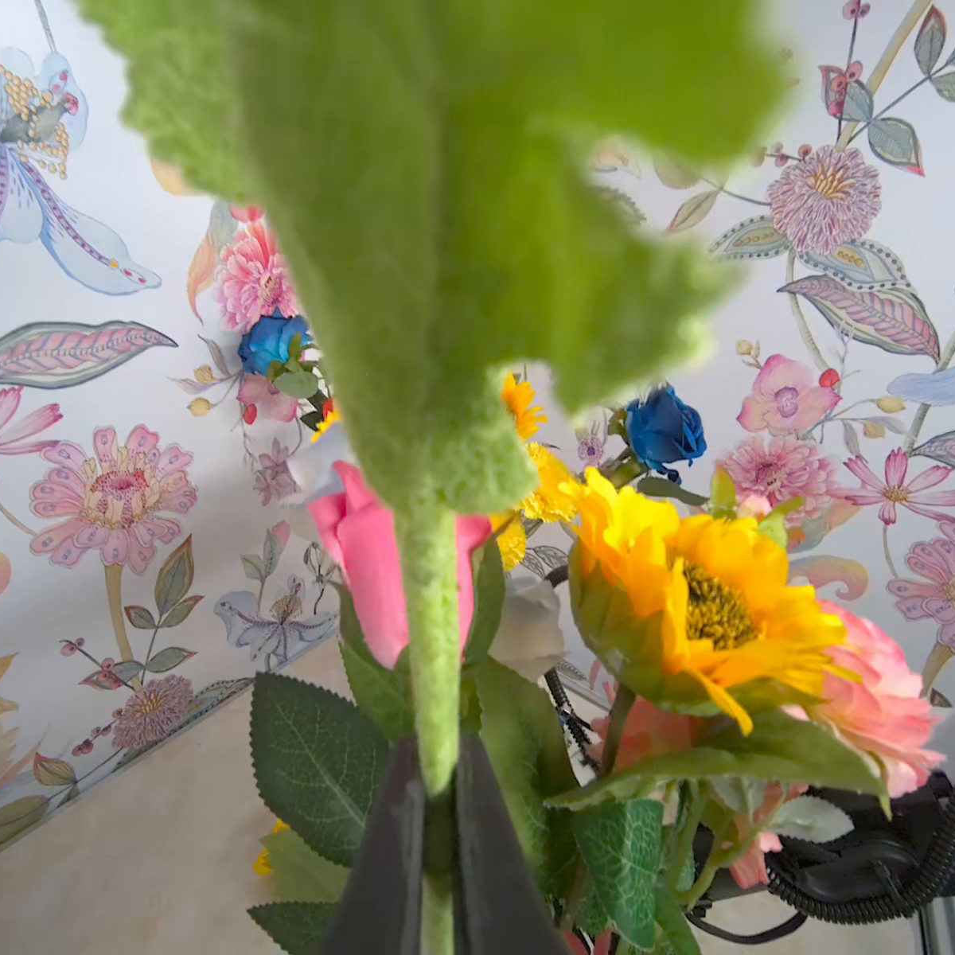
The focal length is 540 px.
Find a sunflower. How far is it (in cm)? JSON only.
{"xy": [695, 621], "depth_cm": 15.7}
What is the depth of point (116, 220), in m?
0.46
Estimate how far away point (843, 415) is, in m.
0.59
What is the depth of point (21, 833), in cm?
52.1
